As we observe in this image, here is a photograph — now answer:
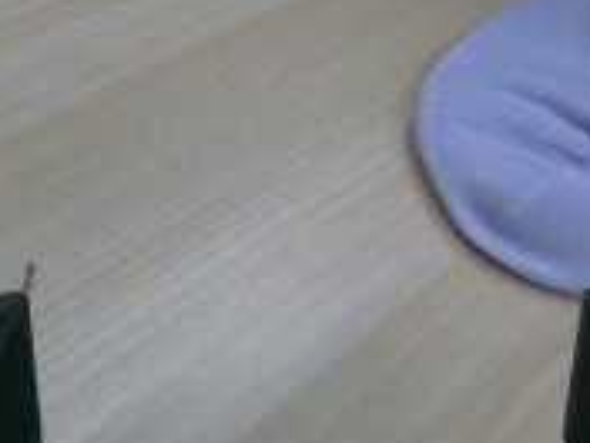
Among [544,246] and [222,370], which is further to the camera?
[544,246]

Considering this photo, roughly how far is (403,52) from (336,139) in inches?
1.53

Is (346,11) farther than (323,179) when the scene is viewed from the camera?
Yes

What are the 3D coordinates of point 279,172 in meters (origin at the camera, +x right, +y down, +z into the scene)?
(-0.004, -0.011, 0.166)

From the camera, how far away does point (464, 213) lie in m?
0.171

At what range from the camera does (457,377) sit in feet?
0.483

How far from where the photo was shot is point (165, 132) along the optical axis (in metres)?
0.165

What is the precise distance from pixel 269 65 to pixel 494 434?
10.1 cm

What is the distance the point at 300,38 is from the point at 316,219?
0.056 metres

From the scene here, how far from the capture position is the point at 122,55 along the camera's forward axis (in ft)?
0.573

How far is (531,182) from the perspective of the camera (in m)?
0.182

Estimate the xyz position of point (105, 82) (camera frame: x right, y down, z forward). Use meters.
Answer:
(-0.044, -0.032, 0.169)

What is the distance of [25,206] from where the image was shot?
0.478 ft

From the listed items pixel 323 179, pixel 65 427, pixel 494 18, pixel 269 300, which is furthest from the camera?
pixel 494 18

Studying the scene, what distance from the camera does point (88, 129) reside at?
0.160 m

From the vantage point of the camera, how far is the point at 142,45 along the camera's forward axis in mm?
178

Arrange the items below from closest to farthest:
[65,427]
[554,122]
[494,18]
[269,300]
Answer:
1. [65,427]
2. [269,300]
3. [554,122]
4. [494,18]

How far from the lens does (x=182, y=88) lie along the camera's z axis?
0.173 meters

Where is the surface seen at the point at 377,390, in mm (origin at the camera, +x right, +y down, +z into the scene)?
(16, 33, 141)

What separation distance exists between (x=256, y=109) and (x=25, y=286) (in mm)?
70

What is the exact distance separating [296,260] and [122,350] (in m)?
0.042

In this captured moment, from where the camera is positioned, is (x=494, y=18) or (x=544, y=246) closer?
(x=544, y=246)

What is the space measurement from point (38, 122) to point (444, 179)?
9.4 cm
